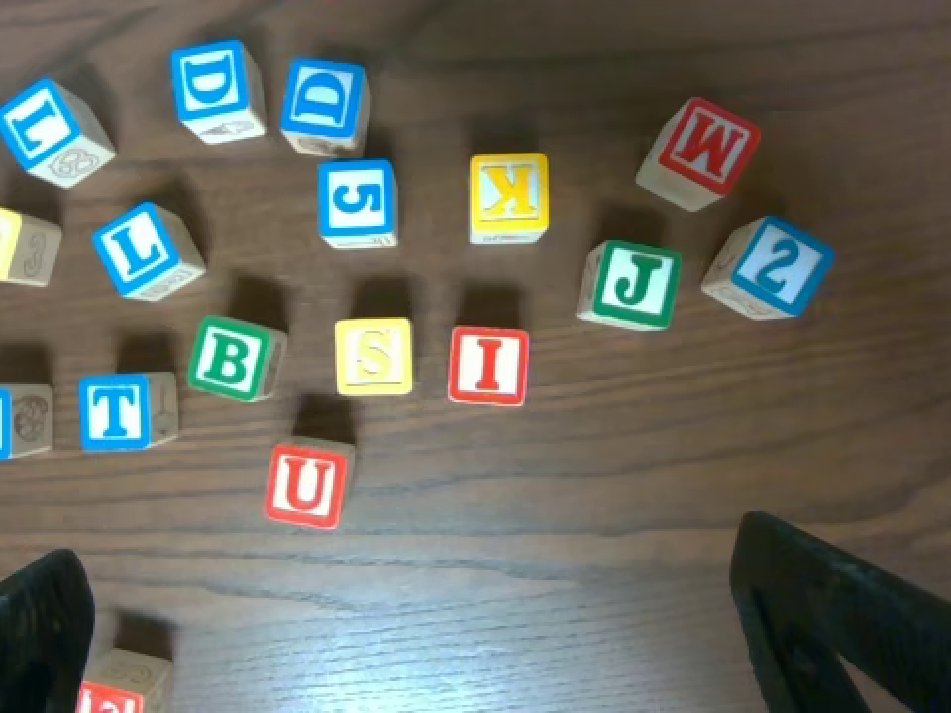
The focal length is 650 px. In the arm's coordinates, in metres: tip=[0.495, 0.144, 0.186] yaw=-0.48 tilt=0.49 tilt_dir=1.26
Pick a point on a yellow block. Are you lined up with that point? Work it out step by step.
Yellow block: at (371, 339)
Spot straight below the gripper: (430, 454)
Error right in the image ≈ -0.022 m
Error up in the image ≈ 0.048 m
Image right, in the arm's axes = (cos(yaw), sin(yaw)) = (cos(-0.48), sin(-0.48)) = (0.887, -0.462)
Image up, in the arm's axes = (-sin(yaw), cos(yaw)) = (0.462, 0.887)
Move = error right × image right + error up × image up = -0.022 × (0.887, -0.462) + 0.048 × (0.462, 0.887) = (0.003, 0.053) m
New position = tip + move = (0.495, 0.144) + (0.003, 0.053) = (0.498, 0.197) m
Distance to move = √(0.003² + 0.053²) = 0.053 m
Lined up (within 0.02 m)? 0.053 ≥ 0.02, so no
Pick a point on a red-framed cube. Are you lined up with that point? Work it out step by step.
Red-framed cube: at (490, 349)
Spot straight below the gripper: (430, 454)
Error right in the image ≈ 0.025 m
Error up in the image ≈ 0.045 m
Image right, in the arm's axes = (cos(yaw), sin(yaw)) = (cos(-0.48), sin(-0.48)) = (0.887, -0.462)
Image up, in the arm's axes = (-sin(yaw), cos(yaw)) = (0.462, 0.887)
Move = error right × image right + error up × image up = 0.025 × (0.887, -0.462) + 0.045 × (0.462, 0.887) = (0.043, 0.028) m
New position = tip + move = (0.495, 0.144) + (0.043, 0.028) = (0.538, 0.172) m
Distance to move = √(0.043² + 0.028²) = 0.051 m
Lined up (within 0.02 m)? 0.051 ≥ 0.02, so no
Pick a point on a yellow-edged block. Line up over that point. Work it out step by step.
Yellow-edged block: at (508, 175)
Spot straight below the gripper: (430, 454)
Error right in the image ≈ 0.033 m
Error up in the image ≈ 0.113 m
Image right, in the arm's axes = (cos(yaw), sin(yaw)) = (cos(-0.48), sin(-0.48)) = (0.887, -0.462)
Image up, in the arm's axes = (-sin(yaw), cos(yaw)) = (0.462, 0.887)
Move = error right × image right + error up × image up = 0.033 × (0.887, -0.462) + 0.113 × (0.462, 0.887) = (0.081, 0.085) m
New position = tip + move = (0.495, 0.144) + (0.081, 0.085) = (0.576, 0.229) m
Distance to move = √(0.081² + 0.085²) = 0.117 m
Lined up to begin with (within 0.02 m)? 0.117 ≥ 0.02, so no
